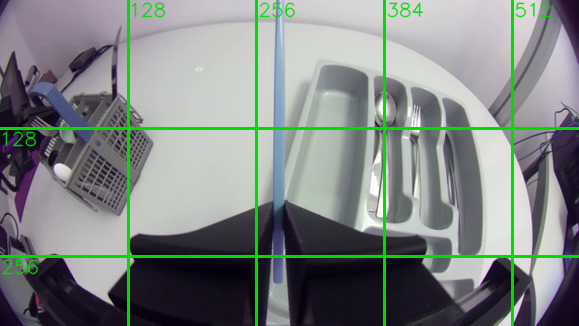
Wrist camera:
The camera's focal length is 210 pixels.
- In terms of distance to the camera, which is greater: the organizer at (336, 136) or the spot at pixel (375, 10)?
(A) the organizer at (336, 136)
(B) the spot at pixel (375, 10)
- B
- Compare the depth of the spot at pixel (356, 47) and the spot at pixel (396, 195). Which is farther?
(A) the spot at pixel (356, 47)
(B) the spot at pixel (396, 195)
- A
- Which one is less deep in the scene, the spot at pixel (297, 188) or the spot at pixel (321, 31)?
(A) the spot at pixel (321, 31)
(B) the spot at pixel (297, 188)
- B
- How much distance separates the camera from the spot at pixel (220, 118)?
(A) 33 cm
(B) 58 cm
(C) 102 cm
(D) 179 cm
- A
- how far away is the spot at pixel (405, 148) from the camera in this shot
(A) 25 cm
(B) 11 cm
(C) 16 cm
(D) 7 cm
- A
